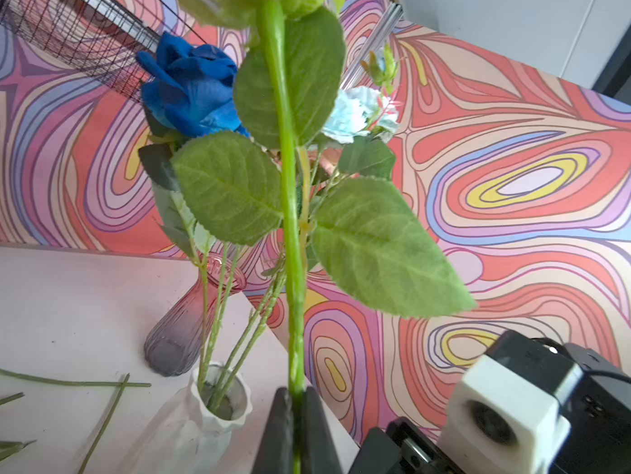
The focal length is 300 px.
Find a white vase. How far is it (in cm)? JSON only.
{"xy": [179, 449], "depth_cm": 28.0}
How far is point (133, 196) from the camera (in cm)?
74.1
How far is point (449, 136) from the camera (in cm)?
80.2
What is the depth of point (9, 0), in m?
0.437
